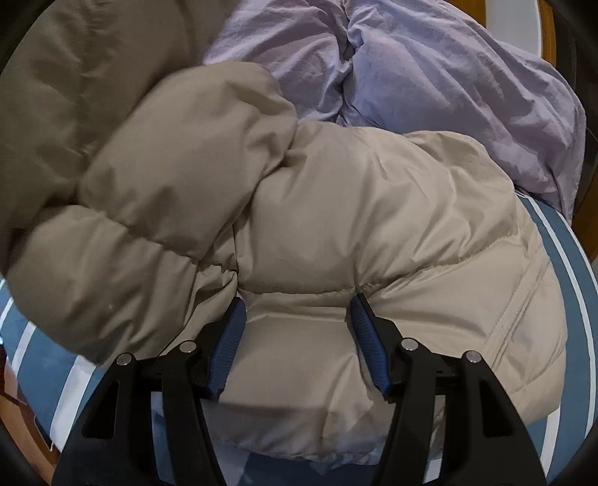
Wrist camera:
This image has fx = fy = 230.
Do you think the spot at pixel (395, 365) or the spot at pixel (244, 240) is closer to the camera?

The spot at pixel (395, 365)

Checking: how far is the spot at pixel (443, 230) from the jacket seen at (336, 209) (millimeters)? No need to be exact. Write numbers in words.

Sixty-six millimetres

Estimate depth: the jacket seen at (336, 209). (in millimeters) No need to be exact. Write numbers in words.

One hundred six millimetres

Find the distance between the spot at pixel (342, 231) and the camera. (in millimeters) No need to be exact. Write numbers in words.

One hundred four millimetres

